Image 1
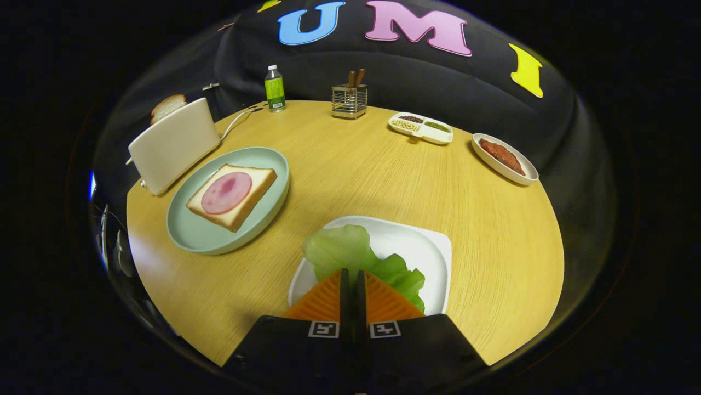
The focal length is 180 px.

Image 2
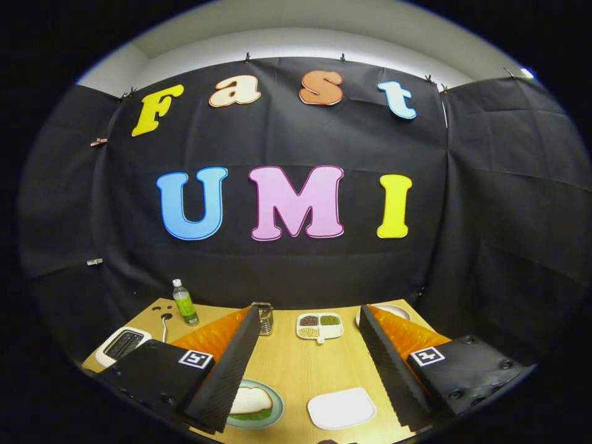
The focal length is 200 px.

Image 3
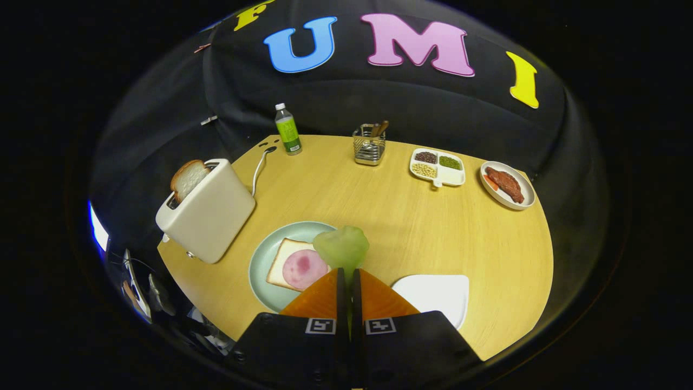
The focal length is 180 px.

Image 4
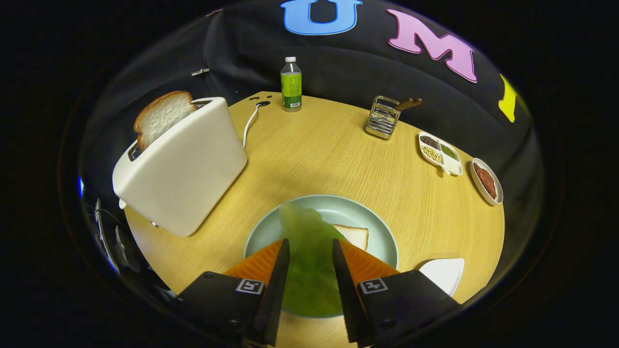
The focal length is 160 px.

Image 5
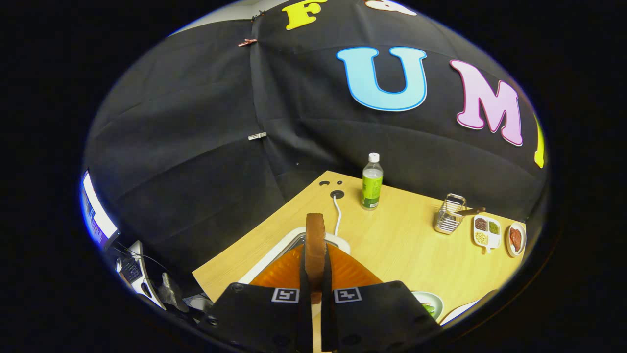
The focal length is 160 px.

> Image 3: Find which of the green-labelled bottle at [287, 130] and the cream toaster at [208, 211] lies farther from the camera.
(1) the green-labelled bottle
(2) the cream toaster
1
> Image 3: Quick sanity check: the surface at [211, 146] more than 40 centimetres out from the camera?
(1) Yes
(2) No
1
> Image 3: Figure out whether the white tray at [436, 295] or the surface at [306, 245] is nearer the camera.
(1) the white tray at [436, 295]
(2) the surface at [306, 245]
1
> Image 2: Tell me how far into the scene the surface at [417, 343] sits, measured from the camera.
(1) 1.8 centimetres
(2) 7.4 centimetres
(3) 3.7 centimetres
2
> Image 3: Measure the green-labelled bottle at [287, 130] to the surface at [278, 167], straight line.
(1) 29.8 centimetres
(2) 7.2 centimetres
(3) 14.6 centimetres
3
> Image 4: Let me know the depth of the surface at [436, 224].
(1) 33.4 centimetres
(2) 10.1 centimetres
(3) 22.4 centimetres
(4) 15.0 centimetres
3
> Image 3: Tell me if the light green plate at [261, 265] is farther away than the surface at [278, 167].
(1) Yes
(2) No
2
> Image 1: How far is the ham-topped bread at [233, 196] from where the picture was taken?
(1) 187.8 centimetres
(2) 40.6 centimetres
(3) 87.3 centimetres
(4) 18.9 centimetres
4
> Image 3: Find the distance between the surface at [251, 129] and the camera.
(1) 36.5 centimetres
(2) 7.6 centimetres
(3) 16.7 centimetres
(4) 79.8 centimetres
4
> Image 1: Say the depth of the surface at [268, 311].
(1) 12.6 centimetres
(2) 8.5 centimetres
1
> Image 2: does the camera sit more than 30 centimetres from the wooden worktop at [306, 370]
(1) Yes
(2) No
1
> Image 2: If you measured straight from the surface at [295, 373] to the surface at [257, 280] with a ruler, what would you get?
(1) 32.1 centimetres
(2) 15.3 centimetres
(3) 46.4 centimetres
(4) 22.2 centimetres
3
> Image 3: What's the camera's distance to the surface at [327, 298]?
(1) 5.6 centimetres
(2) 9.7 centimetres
2
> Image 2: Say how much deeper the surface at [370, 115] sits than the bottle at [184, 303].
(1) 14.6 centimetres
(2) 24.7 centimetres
1
